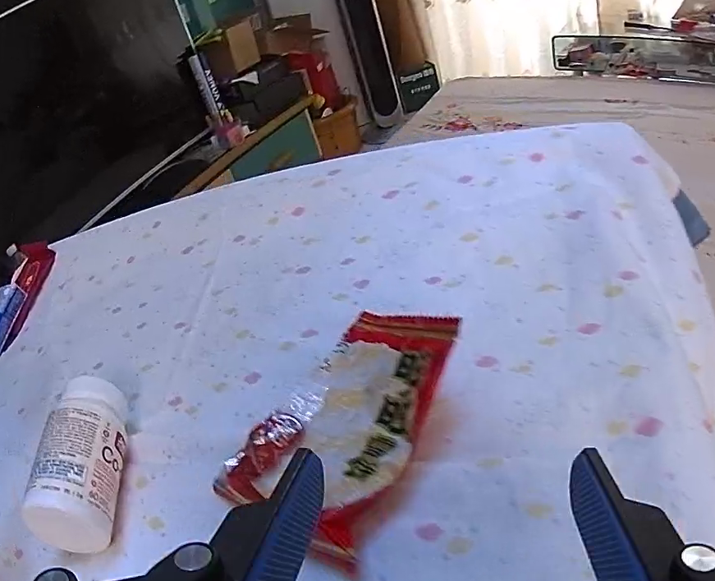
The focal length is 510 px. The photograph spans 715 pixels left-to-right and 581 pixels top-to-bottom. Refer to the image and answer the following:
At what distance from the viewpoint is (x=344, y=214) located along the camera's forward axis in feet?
1.101

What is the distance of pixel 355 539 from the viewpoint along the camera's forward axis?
169 mm

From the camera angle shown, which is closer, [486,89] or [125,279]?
[125,279]

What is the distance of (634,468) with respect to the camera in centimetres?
15.1

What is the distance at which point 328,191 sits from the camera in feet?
1.160

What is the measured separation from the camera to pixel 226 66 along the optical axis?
189.0 cm

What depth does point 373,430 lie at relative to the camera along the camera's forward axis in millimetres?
186

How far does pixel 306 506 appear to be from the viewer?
0.337 ft

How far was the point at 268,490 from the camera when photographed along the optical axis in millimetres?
182

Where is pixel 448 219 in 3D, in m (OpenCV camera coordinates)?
(0.053, -0.043, 0.295)

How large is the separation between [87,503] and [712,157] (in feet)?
5.353

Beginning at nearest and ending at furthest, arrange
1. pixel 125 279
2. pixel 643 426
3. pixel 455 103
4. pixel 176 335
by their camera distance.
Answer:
pixel 643 426 → pixel 176 335 → pixel 125 279 → pixel 455 103

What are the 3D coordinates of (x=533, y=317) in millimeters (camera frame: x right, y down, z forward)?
(82, 12, 225)

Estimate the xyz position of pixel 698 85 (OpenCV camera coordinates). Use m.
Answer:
(1.371, -0.907, 1.638)

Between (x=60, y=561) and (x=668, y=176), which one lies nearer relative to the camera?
(x=60, y=561)

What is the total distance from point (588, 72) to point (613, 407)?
91.58 inches

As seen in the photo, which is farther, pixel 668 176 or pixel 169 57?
pixel 169 57

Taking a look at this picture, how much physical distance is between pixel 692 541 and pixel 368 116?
248.5 centimetres

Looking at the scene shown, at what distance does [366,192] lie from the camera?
339mm

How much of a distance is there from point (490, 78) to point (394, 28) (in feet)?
1.885

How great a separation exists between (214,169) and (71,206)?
0.537 metres

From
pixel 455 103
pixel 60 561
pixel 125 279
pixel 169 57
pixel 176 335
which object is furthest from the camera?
pixel 455 103

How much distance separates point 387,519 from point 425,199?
8.01 inches
